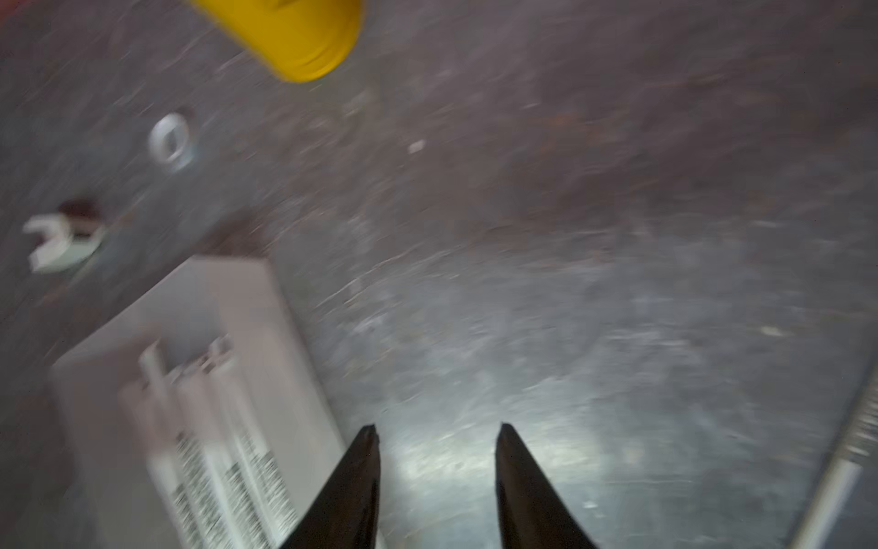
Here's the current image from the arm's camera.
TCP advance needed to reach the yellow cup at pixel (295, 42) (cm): 19.8
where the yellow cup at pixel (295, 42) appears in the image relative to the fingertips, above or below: above
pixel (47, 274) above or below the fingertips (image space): above
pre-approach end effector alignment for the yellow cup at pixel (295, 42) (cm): left 10.1, then up 12.6
